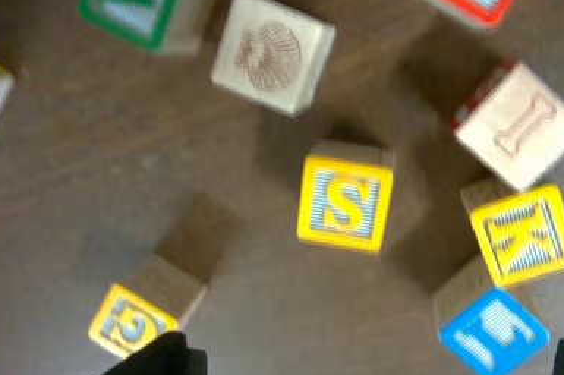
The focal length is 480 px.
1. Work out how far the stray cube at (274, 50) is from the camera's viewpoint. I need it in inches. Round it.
6 in
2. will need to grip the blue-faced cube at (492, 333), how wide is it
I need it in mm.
41 mm
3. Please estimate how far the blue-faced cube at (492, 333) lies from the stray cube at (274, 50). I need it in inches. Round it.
5 in
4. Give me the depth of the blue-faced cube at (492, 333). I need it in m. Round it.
0.17 m
